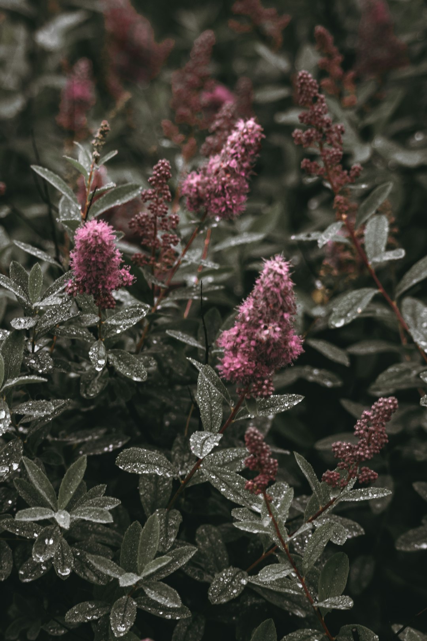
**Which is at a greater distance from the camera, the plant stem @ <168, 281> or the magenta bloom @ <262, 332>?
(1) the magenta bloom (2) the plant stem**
2

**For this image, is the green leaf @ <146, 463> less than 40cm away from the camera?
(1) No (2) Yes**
1

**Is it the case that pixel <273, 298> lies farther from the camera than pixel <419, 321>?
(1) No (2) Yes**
1

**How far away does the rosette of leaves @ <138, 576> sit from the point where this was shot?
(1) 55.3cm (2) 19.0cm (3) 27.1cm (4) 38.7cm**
1

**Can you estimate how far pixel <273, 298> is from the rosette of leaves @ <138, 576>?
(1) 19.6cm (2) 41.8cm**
1

